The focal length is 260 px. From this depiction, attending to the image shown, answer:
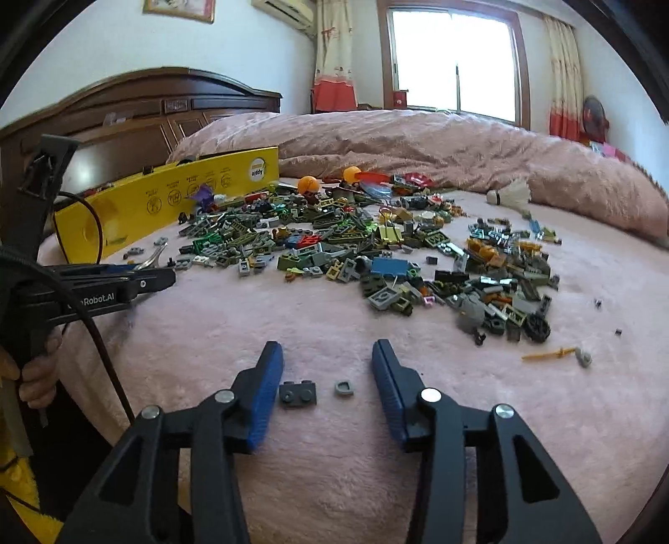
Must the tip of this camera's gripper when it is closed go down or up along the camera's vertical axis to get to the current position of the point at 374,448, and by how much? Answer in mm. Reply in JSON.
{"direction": "down", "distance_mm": 27}

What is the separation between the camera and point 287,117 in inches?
33.84

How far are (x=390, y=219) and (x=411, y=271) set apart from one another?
0.362ft

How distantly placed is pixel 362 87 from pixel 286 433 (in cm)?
295.2

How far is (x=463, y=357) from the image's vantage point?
0.374ft

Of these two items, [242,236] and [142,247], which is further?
[142,247]

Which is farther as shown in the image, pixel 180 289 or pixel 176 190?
pixel 176 190

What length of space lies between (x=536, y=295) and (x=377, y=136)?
0.55 m

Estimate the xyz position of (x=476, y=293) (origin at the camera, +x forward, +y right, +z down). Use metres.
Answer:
(0.146, 0.096, 0.009)

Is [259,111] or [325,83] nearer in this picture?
[259,111]

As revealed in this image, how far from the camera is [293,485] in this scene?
0.07 metres

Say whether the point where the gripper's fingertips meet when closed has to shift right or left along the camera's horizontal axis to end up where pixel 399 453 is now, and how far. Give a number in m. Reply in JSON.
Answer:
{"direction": "right", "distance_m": 0.026}

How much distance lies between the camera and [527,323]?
11.9cm

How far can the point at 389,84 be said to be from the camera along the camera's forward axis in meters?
2.05

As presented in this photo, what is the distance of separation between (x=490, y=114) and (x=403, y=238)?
2872mm

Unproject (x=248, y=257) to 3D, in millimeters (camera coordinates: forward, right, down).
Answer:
(207, -66, -19)

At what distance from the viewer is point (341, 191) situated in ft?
1.11

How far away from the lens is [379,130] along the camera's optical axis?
1.839 feet

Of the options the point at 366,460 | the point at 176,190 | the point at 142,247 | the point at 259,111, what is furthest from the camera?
the point at 259,111

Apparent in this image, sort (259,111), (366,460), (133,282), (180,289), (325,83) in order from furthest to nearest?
(325,83) > (259,111) > (180,289) > (133,282) > (366,460)

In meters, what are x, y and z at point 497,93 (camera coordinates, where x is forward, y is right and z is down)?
(1.689, 1.783, -1.952)

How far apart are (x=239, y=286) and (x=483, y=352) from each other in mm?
162

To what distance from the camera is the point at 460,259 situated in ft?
0.58

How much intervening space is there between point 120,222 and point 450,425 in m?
0.41

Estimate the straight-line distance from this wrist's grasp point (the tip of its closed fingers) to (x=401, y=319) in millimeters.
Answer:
46

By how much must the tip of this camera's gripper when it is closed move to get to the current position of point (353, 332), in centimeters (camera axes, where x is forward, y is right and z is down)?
(0.7, 1.3, -0.8)

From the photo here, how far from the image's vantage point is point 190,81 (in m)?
0.96
